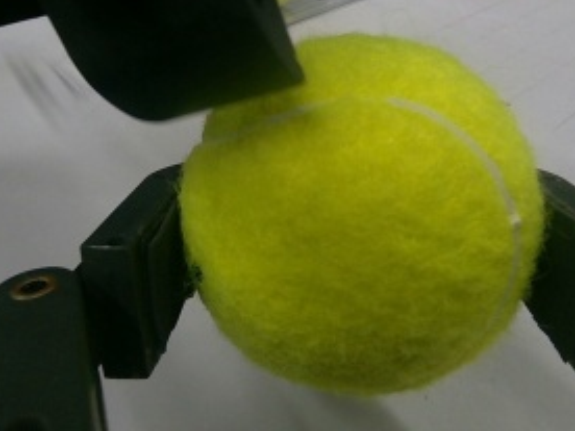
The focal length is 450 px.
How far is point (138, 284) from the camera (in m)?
0.06
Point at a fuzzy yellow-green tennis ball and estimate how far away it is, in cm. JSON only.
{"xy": [363, 196], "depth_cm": 5.0}
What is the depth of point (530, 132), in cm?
22.6
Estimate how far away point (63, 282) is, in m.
0.06
